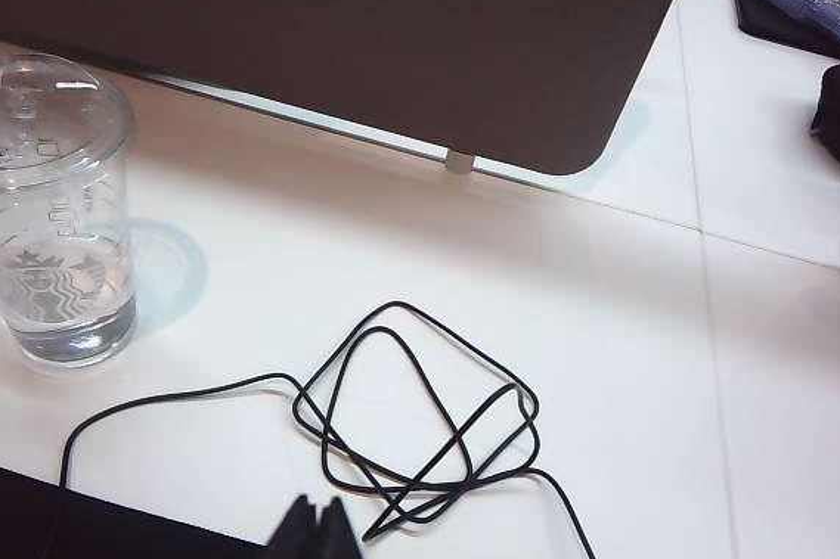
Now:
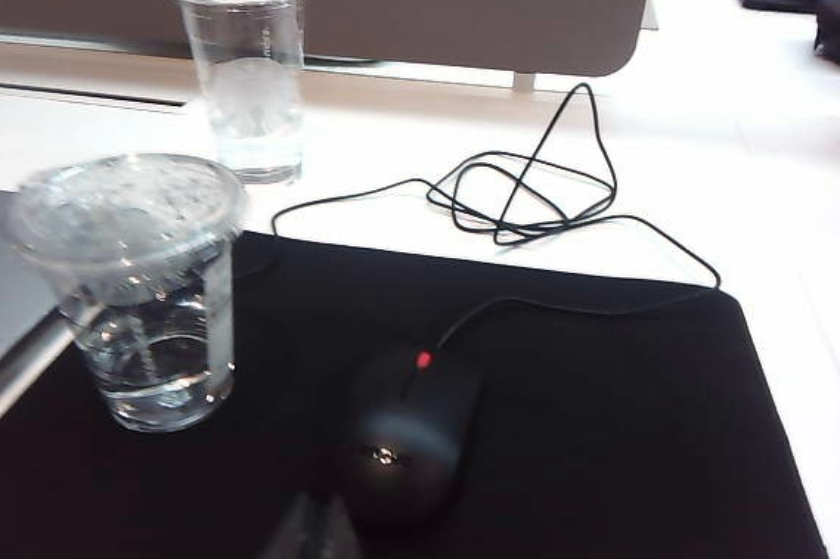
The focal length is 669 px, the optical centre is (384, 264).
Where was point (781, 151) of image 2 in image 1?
[749, 332]
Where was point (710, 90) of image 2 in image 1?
[682, 195]
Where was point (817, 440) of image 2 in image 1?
out of view
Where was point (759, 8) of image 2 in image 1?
[756, 33]
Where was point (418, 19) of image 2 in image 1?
[332, 72]
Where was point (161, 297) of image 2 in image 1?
out of view
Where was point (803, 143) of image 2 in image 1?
[777, 319]
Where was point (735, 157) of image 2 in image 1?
[695, 341]
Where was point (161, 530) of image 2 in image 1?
out of view
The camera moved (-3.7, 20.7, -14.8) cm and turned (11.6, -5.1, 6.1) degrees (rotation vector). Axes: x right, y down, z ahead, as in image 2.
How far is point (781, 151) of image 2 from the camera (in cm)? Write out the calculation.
Same point in image 1: (749, 332)
Lens distortion: small
With the camera's turn undone = (749, 332) rotated by (-11.6, 5.1, -6.1) degrees = (860, 434)
Shift in y = 434 - 151 = 283 px
Pixels from centre = 434 - 264 = 170 px
Depth = (focal length × move down - pixels from centre × move ahead) / shift = (669 × 20.7 - 170 × (-14.8)) / 283 = (13848.3 - (-2516)) / 283 = 16364.3 / 283 = 57.8 cm
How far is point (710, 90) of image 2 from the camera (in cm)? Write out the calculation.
Same point in image 1: (682, 195)
Lens distortion: small
With the camera's turn undone = (682, 195) rotated by (-11.6, 5.1, -6.1) degrees = (752, 295)
Shift in y = 295 - 90 = 205 px
Pixels from centre = 295 - 264 = 31 px
Depth = (focal length × move down - pixels from centre × move ahead) / shift = (669 × 20.7 - 31 × (-14.8)) / 205 = (13848.3 - (-458.8)) / 205 = 14307.1 / 205 = 69.8 cm
